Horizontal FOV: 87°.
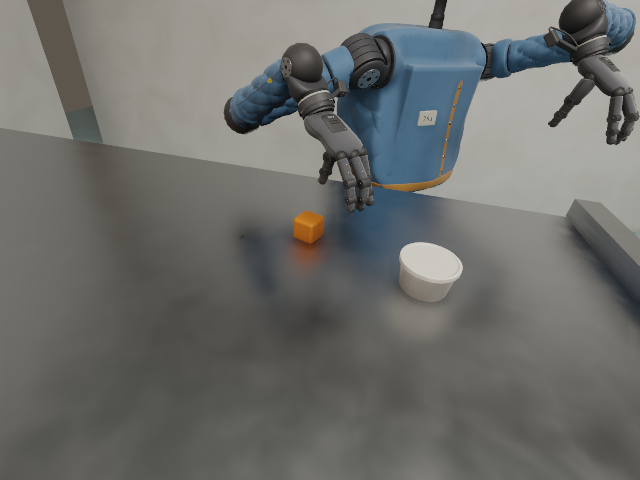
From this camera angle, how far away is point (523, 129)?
2641mm

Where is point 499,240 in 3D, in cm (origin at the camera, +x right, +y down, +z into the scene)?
(40.4, 0.1, 75.6)

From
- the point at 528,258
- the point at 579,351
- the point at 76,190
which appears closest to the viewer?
the point at 579,351

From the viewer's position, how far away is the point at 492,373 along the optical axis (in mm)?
461

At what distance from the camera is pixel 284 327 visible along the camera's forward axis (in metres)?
0.502

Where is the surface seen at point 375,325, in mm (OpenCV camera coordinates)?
(86, 132, 518)

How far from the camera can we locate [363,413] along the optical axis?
0.401 m

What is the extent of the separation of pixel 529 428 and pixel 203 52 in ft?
10.786

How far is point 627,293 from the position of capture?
2.069 ft

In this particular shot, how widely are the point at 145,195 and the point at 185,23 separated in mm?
2655

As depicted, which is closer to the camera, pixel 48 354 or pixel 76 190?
pixel 48 354

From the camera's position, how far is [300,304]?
54.4cm

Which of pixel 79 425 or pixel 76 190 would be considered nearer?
pixel 79 425

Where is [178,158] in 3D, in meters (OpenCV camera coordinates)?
(-0.428, -0.247, 1.016)

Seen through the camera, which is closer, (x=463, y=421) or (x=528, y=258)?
(x=463, y=421)

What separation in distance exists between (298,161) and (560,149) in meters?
2.176

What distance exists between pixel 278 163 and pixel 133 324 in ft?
9.492

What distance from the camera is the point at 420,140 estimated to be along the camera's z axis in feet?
3.250

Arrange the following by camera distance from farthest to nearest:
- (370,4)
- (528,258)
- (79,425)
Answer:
(370,4)
(528,258)
(79,425)

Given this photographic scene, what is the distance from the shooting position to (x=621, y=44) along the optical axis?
0.817 metres

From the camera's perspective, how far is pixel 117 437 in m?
0.359

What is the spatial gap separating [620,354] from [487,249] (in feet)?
0.917

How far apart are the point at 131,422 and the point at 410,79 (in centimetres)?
90.3
